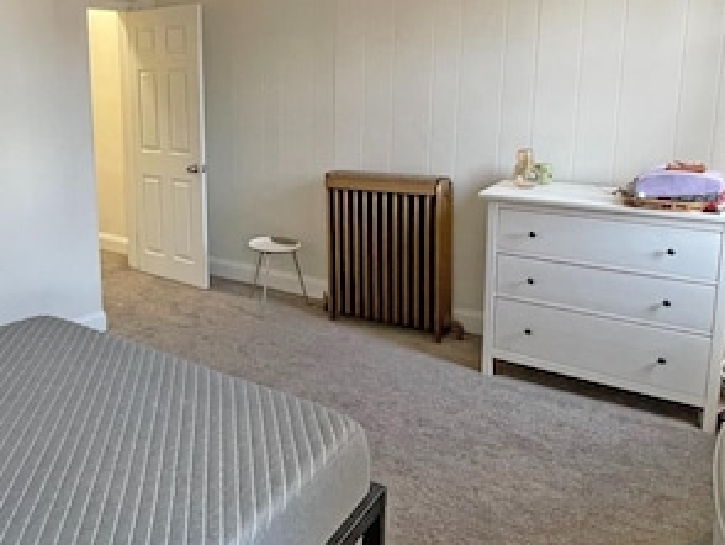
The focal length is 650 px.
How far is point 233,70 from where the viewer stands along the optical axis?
14.0 feet

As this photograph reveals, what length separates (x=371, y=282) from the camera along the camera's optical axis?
154 inches

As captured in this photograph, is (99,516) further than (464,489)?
No

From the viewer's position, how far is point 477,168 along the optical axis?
3691 millimetres

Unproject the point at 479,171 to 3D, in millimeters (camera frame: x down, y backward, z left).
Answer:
(-591, -3689, -627)

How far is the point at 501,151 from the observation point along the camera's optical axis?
361cm

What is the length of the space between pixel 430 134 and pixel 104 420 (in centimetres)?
262

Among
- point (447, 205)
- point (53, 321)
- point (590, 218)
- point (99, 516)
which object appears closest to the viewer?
point (99, 516)

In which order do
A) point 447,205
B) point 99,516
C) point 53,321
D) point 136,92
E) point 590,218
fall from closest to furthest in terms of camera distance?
1. point 99,516
2. point 53,321
3. point 590,218
4. point 447,205
5. point 136,92

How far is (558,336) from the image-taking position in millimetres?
3197

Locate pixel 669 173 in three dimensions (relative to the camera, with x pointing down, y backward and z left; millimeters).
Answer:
(-445, -2906, -1271)

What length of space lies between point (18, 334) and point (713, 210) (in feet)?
8.94

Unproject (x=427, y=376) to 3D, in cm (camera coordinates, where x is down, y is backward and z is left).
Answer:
(48, -336, -29)

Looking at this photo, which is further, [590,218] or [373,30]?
[373,30]

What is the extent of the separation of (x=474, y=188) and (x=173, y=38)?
2221 mm

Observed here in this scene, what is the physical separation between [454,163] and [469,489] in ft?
6.14

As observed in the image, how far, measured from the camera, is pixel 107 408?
1.74 metres

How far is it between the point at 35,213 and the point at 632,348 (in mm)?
2975

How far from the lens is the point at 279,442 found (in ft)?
5.42

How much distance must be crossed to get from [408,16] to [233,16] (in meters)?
1.28

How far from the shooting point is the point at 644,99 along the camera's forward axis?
3240 millimetres

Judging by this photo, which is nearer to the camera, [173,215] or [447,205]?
[447,205]

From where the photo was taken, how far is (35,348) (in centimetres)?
207
